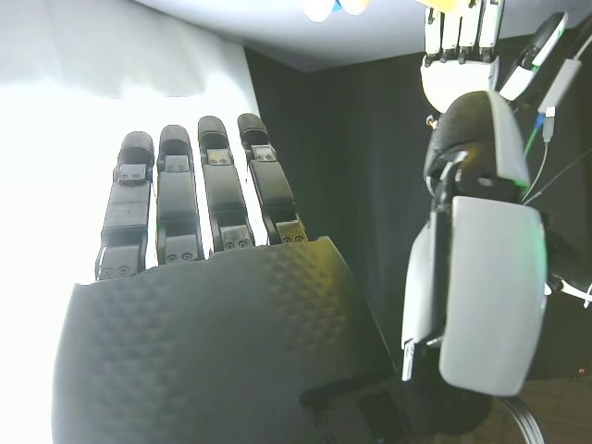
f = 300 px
Measured from the camera, the closer of the spot at pixel 103,81 and the spot at pixel 189,75 is the spot at pixel 103,81.
Measured from the camera, the closer of the spot at pixel 133,104 and the spot at pixel 15,92 is the spot at pixel 15,92.
Measured from the camera, the closer of the spot at pixel 163,43 and the spot at pixel 30,140 is the spot at pixel 30,140.
